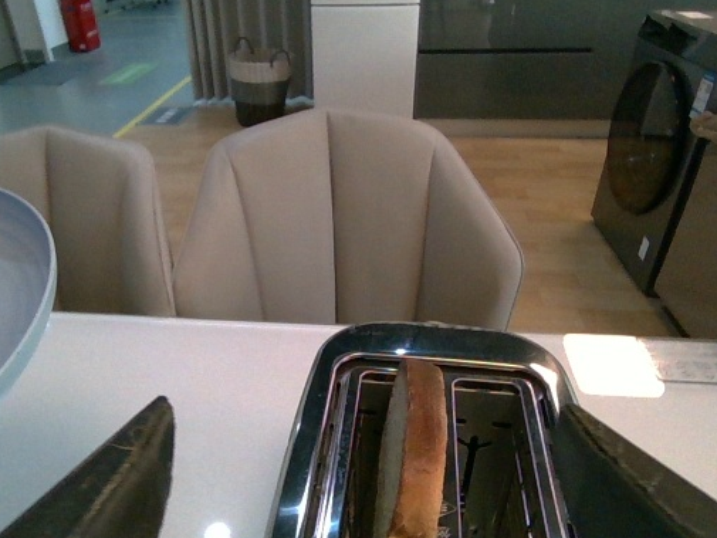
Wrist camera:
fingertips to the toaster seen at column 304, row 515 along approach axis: 4 inches
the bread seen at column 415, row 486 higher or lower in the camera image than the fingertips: lower
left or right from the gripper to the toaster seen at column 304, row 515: left
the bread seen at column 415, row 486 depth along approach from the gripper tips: 3 inches
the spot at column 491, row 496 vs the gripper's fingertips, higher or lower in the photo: lower
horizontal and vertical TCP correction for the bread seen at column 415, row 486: right: 1 inch; down: 4 inches
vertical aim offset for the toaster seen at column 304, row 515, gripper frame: down: 6 inches
